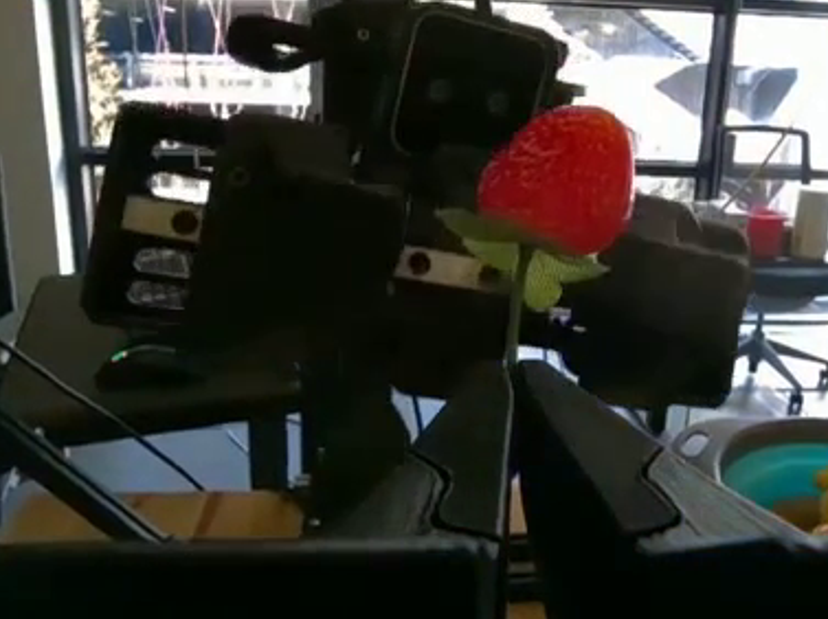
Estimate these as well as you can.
Relative to the blue bowl at (769, 475), the red strawberry at (558, 178) is on the left in the image.
Along the image's vertical axis, the blue bowl at (769, 475) is displaced from the red strawberry at (558, 178) in this direction: down.
the red strawberry at (558, 178) is the destination; in depth from the camera, the blue bowl at (769, 475) goes closer
